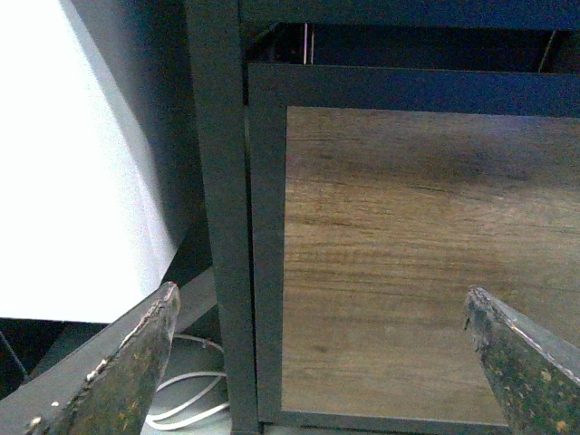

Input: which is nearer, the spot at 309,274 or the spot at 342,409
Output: The spot at 309,274 is nearer the lens.
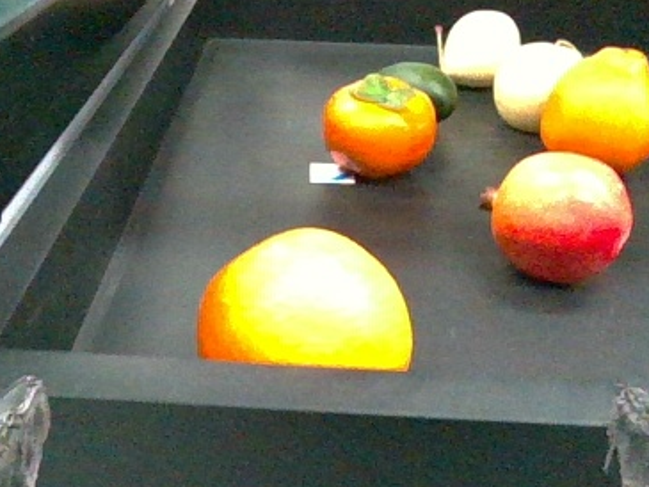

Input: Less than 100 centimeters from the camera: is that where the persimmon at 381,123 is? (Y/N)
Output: Y.
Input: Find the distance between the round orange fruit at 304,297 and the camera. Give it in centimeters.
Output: I'd say 28.9 centimeters.
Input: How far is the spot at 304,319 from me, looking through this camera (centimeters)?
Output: 28.4 centimeters or so.
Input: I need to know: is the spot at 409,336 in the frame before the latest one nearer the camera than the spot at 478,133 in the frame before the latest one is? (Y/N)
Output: N.
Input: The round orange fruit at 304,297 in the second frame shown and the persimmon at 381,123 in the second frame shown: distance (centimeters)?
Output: Looks like 28.8 centimeters.
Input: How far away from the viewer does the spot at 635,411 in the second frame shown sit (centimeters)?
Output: Close to 9.9 centimeters.
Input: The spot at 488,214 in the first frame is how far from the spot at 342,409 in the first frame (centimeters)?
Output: About 31.4 centimeters.
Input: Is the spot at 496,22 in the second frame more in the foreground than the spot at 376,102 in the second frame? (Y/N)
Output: N.
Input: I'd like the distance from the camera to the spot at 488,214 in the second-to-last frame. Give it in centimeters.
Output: About 28.5 centimeters.
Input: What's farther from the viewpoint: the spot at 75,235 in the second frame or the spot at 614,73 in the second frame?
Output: The spot at 614,73 in the second frame is further.
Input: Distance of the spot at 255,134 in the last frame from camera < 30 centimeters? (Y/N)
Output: N.
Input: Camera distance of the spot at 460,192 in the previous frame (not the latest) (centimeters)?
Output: Somewhere near 27.5 centimeters.
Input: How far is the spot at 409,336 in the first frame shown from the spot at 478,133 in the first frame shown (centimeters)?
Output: About 21.9 centimeters, straight-line.
